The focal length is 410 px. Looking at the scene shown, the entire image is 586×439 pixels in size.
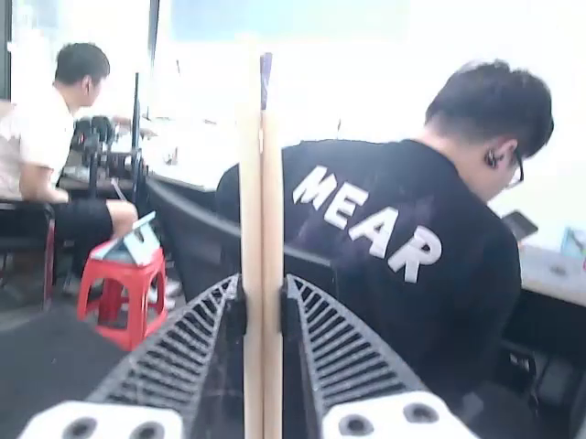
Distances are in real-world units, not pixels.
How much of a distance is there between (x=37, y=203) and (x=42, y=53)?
1571mm

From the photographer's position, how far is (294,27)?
7.150 ft

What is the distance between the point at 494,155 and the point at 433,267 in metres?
0.231

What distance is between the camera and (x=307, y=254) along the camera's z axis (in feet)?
1.708

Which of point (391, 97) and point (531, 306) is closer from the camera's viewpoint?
point (531, 306)

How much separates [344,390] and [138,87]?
2.348m

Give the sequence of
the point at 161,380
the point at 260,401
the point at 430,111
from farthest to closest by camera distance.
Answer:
1. the point at 430,111
2. the point at 260,401
3. the point at 161,380

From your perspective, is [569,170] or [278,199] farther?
[569,170]

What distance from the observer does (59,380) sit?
0.489 m

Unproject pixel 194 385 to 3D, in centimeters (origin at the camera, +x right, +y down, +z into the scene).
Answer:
(-2.0, 3.6, 8.8)

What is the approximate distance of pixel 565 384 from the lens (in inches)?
52.87

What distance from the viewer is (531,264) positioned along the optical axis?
58.11 inches

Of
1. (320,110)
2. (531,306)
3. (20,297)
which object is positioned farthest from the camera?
(320,110)

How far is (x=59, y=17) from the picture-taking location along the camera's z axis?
2585 mm

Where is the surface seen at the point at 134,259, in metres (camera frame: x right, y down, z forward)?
(-0.537, 0.160, 1.457)

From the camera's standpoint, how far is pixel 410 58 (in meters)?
1.880

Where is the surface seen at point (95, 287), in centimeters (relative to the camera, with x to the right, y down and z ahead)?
(-71.8, 27.7, 156.2)

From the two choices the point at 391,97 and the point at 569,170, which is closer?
the point at 569,170

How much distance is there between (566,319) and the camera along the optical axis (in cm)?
133.8

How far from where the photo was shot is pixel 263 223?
141 millimetres

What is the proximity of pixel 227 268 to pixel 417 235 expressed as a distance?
28.5 centimetres

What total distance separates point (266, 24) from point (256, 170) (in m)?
2.352

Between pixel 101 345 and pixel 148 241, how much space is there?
3.326ft
